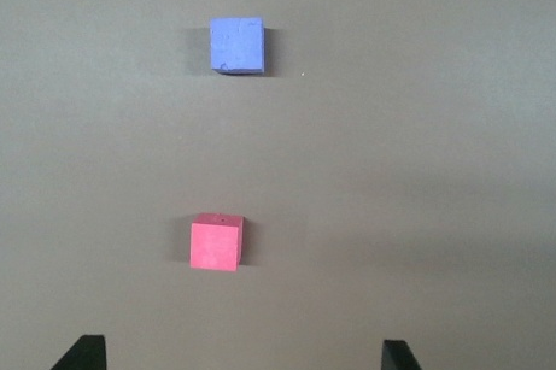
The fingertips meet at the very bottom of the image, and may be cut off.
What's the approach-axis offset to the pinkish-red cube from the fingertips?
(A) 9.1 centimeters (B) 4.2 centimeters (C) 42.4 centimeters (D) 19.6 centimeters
(C) 42.4 centimeters
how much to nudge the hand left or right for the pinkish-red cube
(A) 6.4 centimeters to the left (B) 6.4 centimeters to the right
(A) 6.4 centimeters to the left
